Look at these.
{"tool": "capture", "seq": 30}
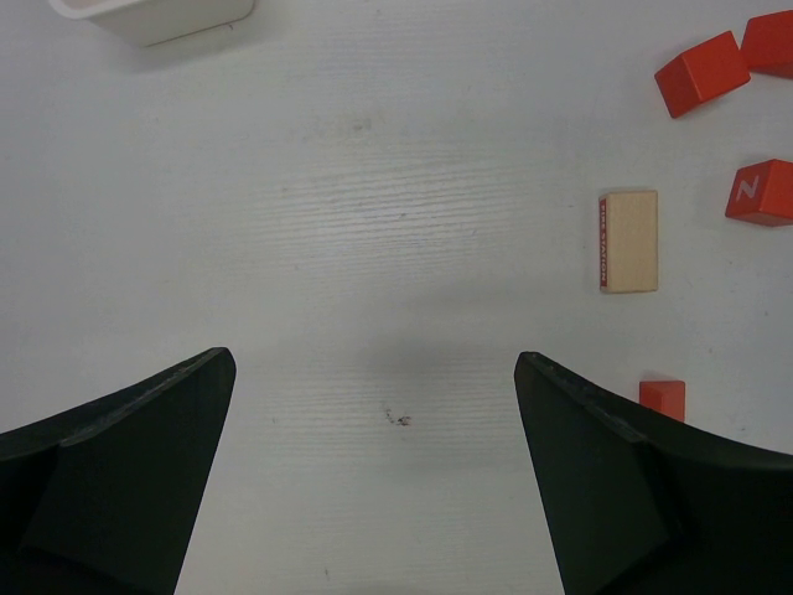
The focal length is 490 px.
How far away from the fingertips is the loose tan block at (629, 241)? 8.1 inches.
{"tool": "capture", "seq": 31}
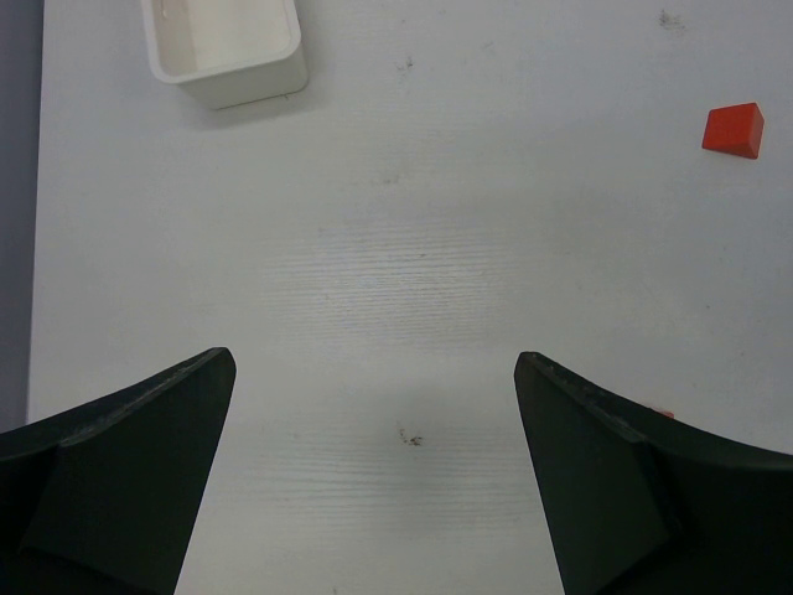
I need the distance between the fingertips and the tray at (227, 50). 13.0 inches.
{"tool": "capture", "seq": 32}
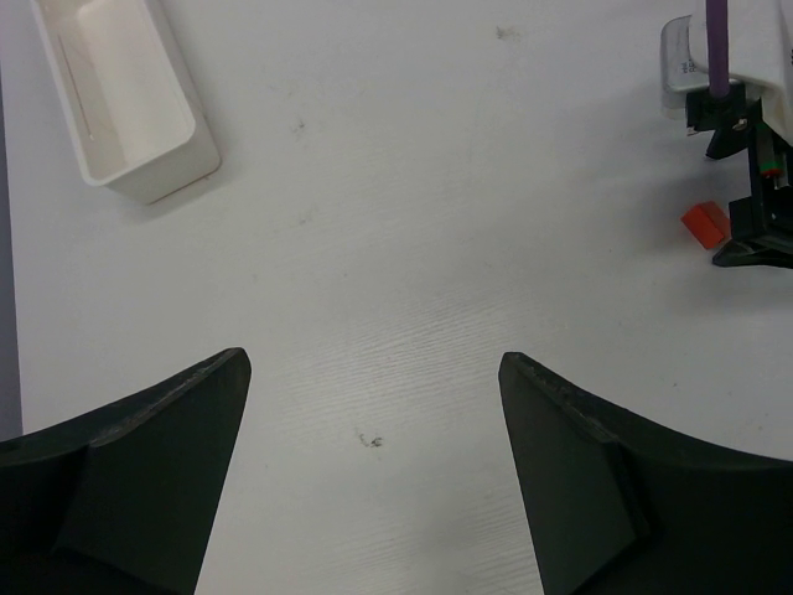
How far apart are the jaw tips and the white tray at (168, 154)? 11.9 inches.
